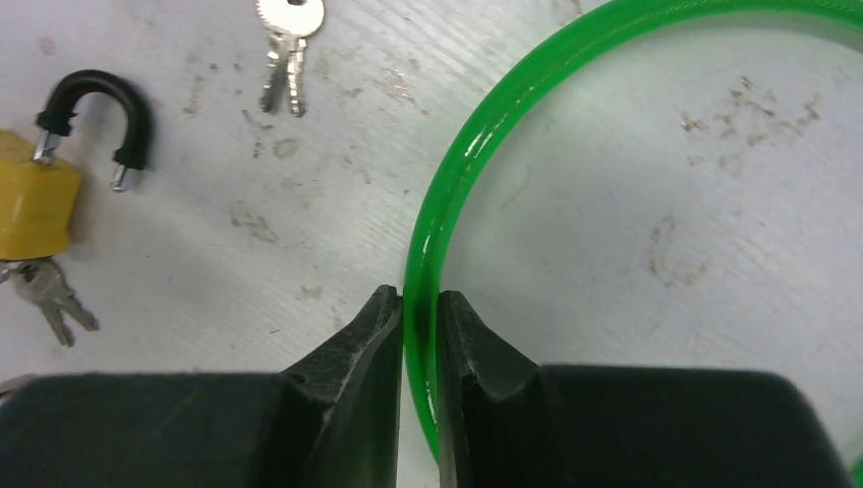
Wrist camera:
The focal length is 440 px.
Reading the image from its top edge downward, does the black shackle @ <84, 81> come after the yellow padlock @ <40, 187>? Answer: no
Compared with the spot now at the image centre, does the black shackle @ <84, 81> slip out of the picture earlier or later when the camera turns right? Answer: earlier
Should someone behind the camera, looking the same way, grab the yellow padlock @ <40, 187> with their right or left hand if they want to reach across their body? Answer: right
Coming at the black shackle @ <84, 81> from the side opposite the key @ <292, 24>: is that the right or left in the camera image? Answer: left
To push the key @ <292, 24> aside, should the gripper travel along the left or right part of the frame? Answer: left
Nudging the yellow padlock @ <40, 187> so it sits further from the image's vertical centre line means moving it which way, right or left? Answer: left
